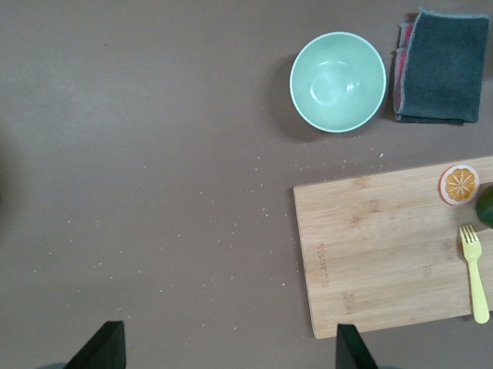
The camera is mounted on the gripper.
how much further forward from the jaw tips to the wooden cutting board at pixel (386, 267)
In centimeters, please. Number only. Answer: 35.6
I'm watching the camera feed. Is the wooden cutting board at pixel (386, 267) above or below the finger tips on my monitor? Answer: above
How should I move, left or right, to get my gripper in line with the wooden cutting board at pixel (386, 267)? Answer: right
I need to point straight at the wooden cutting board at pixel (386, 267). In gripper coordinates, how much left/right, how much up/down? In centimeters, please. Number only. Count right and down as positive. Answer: (20.4, 7.9)
